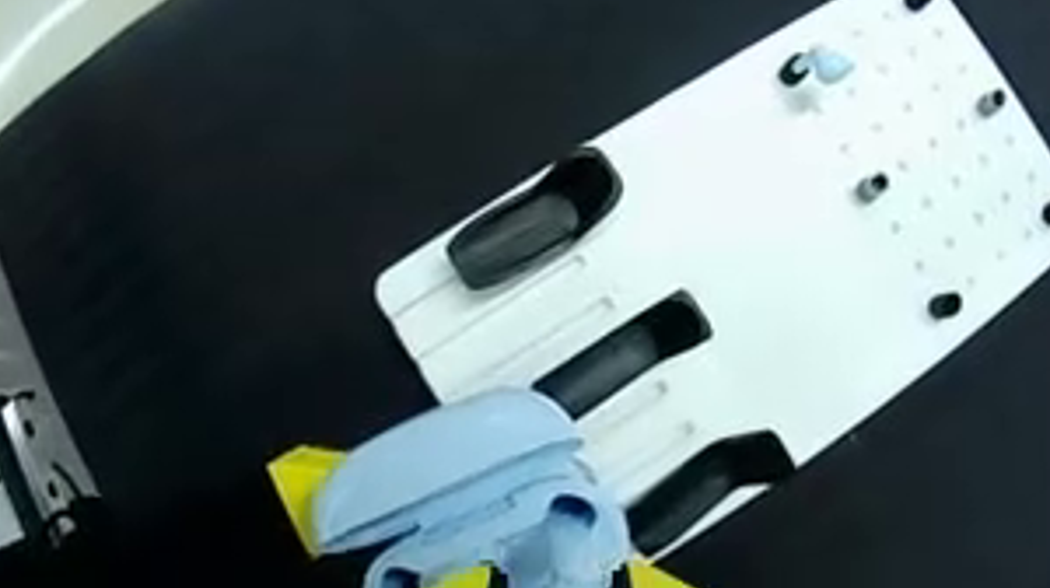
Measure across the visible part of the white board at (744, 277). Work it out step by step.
Actual span ≈ 15.9 cm
Edges: (644, 108), (839, 437)
Span in pixels = √((839 − 644)² + (437 − 108)²) = 382 px
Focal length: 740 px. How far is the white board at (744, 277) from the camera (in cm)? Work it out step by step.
Depth = focal length × actual span ÷ span in pixels = 740 × 15.9 ÷ 382 = 30.8 cm
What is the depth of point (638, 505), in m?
0.27
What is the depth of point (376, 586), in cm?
12.2
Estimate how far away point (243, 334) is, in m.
0.30
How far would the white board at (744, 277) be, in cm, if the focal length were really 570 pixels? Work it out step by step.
Depth = focal length × actual span ÷ span in pixels = 570 × 15.9 ÷ 382 = 23.7 cm
